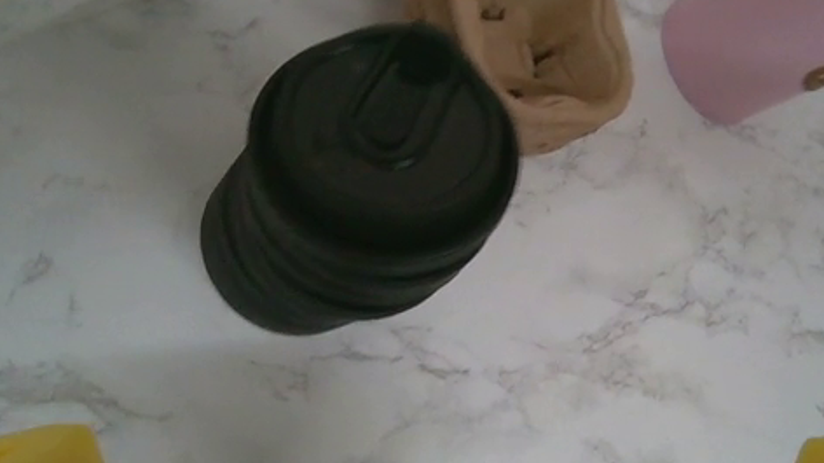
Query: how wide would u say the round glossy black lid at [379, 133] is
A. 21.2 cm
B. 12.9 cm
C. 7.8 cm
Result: C. 7.8 cm
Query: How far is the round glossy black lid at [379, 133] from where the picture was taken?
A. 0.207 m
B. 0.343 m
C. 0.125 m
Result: A. 0.207 m
